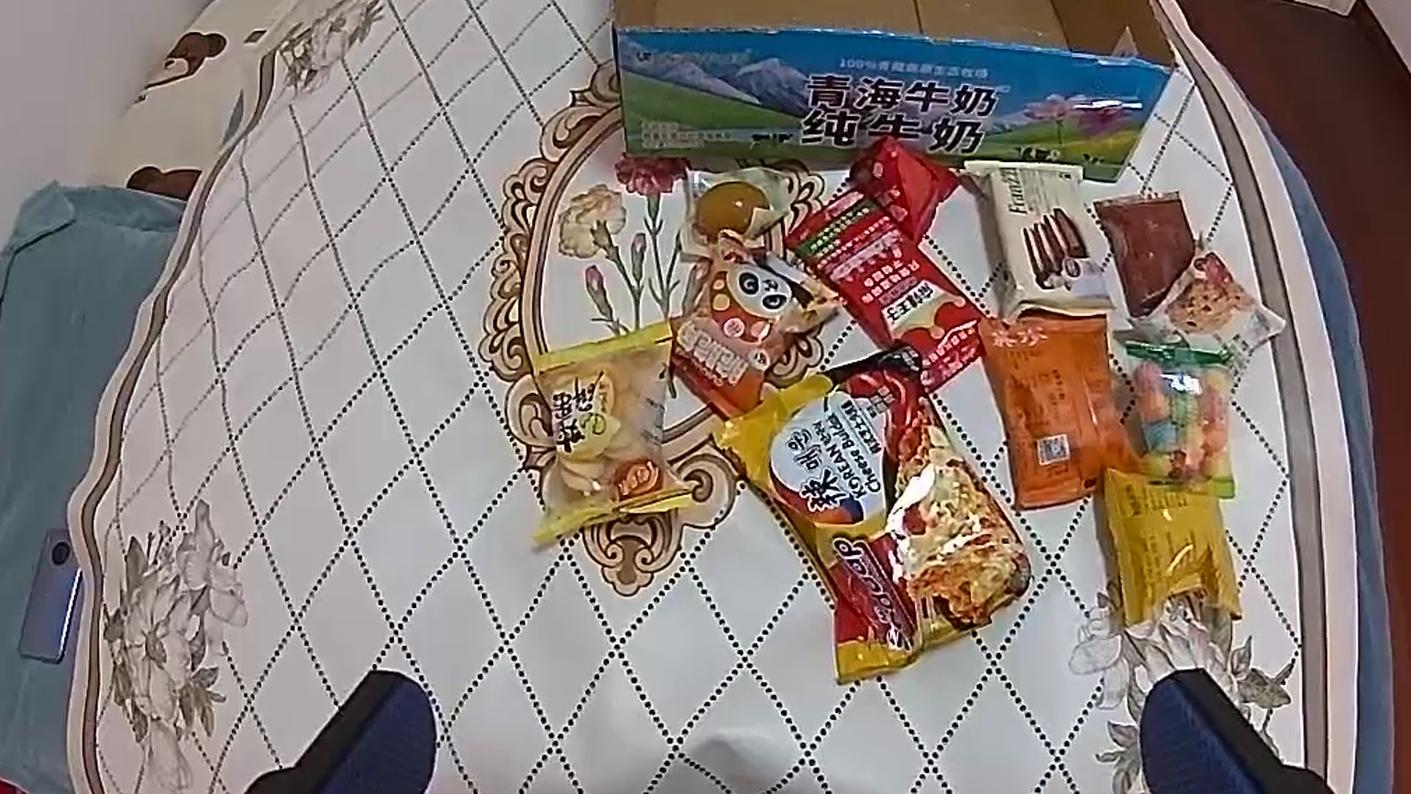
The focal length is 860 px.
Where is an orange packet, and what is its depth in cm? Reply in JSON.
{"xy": [1047, 361], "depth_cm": 47.4}
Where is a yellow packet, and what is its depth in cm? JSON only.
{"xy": [1147, 531], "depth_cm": 42.6}
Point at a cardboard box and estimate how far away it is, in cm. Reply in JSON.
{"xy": [815, 0], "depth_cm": 56.9}
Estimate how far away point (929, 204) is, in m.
0.50
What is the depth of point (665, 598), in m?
0.44
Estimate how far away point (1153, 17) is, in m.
0.49
